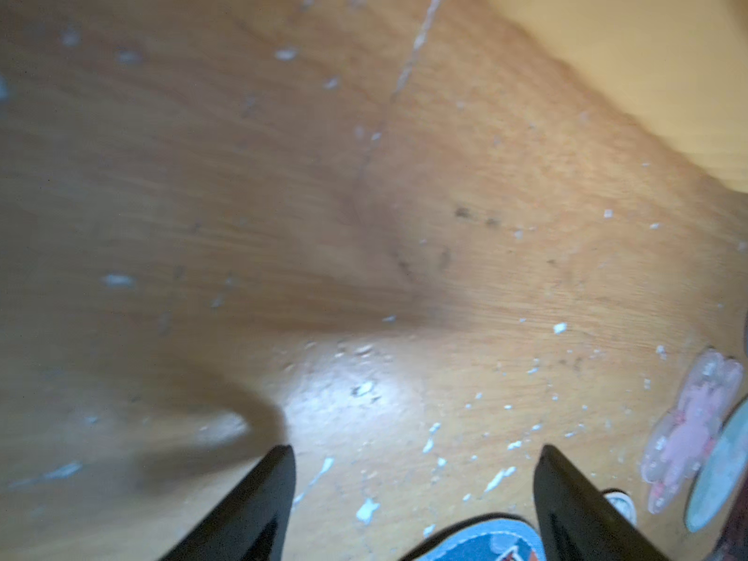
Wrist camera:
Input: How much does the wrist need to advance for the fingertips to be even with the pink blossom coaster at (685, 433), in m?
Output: Estimated 0.133 metres.
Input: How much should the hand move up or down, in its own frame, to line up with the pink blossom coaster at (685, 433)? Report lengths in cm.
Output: It's 15.8 centimetres down.
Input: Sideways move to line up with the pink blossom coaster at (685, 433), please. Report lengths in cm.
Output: Just about 26.0 centimetres to the right.
